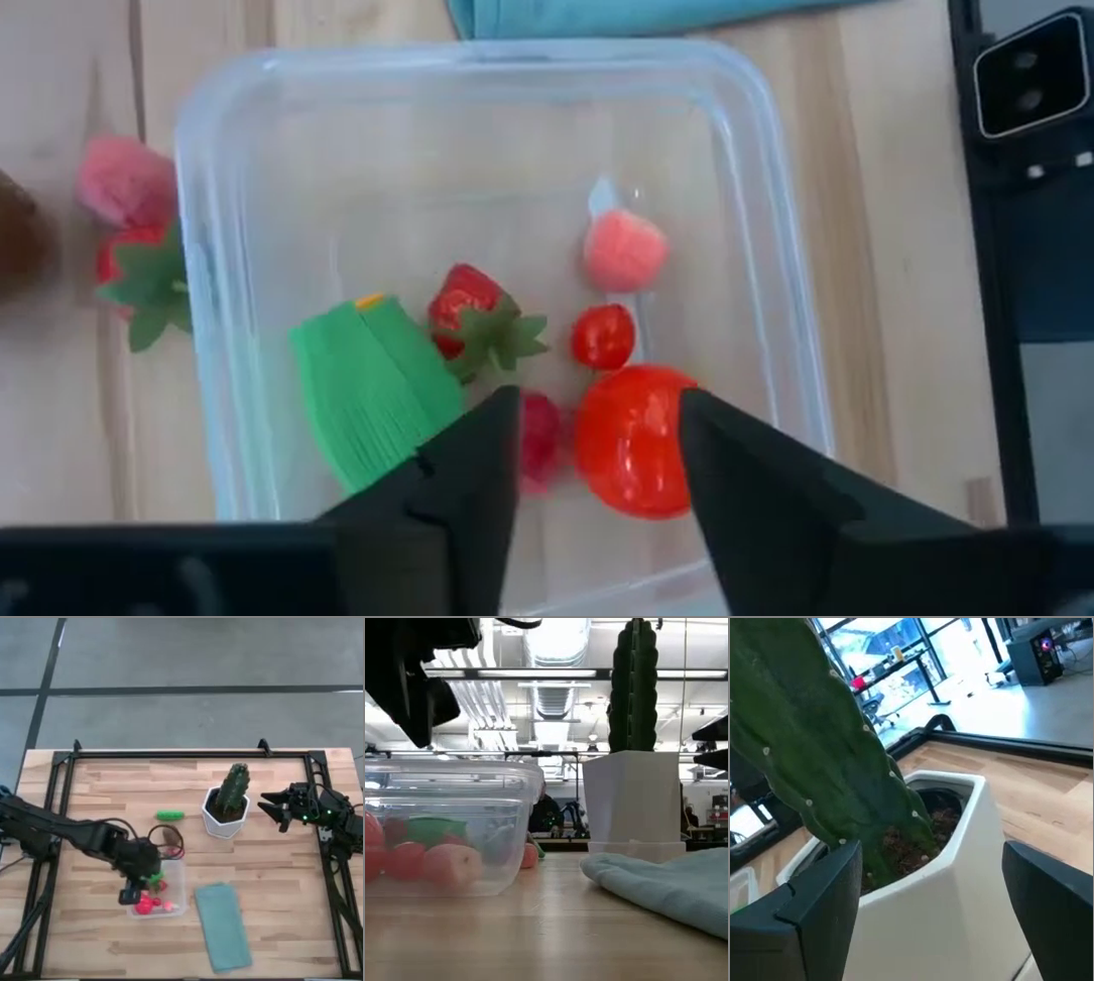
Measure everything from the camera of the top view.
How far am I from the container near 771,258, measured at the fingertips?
Distance is 0.175 metres.
